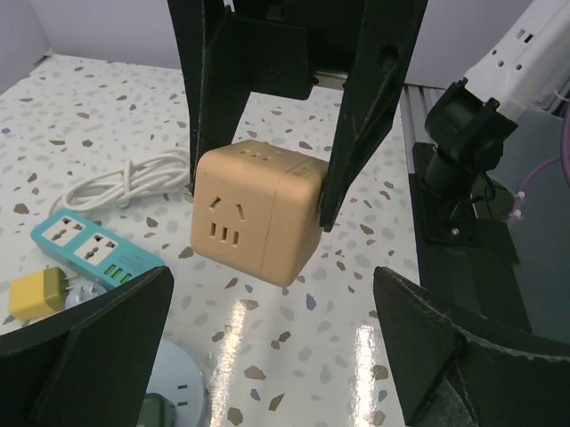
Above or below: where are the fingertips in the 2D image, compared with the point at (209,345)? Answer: Above.
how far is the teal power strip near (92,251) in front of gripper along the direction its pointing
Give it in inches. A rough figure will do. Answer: 6 in.
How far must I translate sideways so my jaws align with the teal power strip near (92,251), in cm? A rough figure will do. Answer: 21 cm to the left.
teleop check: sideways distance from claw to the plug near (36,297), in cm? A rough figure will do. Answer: 24 cm to the left.
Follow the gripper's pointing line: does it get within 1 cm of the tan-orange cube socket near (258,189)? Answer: No.
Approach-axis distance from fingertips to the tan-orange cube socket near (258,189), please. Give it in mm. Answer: 31 mm.
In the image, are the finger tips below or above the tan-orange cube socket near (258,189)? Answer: Below.
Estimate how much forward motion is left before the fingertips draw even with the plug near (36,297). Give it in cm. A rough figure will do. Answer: 9 cm.
